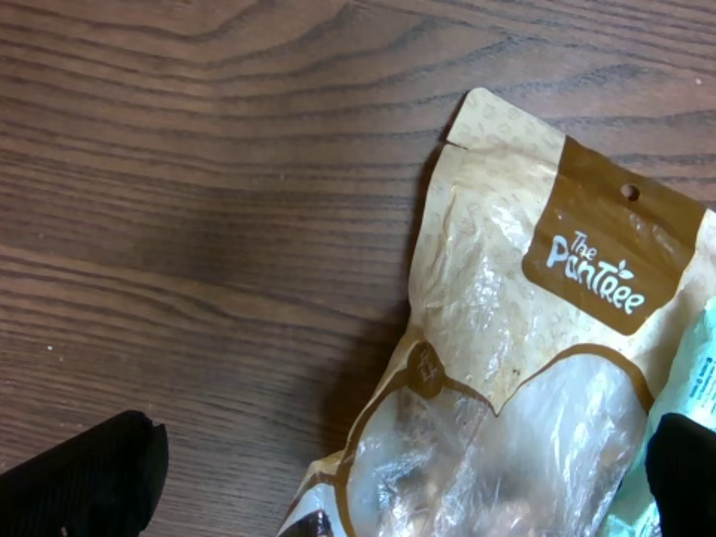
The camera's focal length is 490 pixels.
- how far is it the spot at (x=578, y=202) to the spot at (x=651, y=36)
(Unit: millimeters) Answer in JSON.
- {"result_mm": 75}
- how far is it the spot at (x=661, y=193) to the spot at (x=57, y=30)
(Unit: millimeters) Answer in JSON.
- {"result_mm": 252}
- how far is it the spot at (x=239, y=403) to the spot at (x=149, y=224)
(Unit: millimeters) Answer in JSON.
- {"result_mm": 88}
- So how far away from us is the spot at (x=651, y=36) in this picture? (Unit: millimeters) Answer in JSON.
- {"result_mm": 184}
